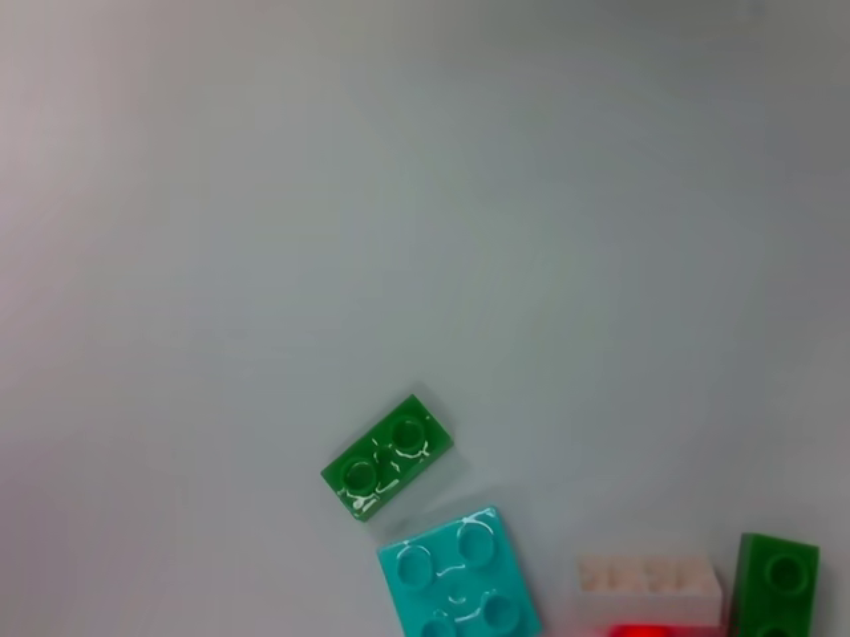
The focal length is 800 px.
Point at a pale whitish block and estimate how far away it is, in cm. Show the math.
Location: (651, 592)
Endpoints: (579, 590), (720, 590)
Size in pixels = 720 - 579 = 141 px
Actual size ≈ 3.2 cm
Distance = focal length * actual size / size in pixels = 800 * 3.2 / 141 = 18.2 cm
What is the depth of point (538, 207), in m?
0.224
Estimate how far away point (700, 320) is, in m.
0.212
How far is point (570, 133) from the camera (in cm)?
22.9
